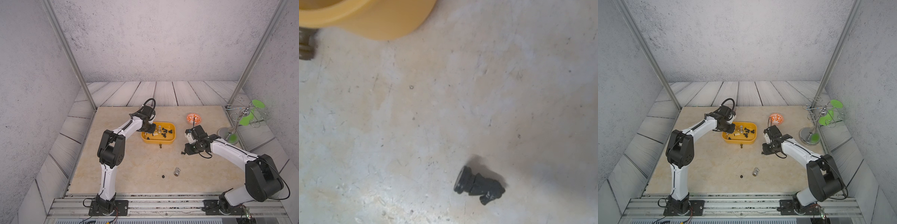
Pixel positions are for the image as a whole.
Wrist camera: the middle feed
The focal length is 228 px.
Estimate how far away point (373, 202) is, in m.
0.171
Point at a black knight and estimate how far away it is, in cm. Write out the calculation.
Position in the image: (479, 184)
Edges: (457, 177), (500, 197)
Apparent size = sqrt((500 - 457)^2 + (197 - 177)^2) = 47 px
True size ≈ 3.0 cm
Depth = focal length * true size / apparent size = 228 * 3.0 / 47 = 14.6 cm
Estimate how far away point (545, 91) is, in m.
0.144
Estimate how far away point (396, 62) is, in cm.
16.0
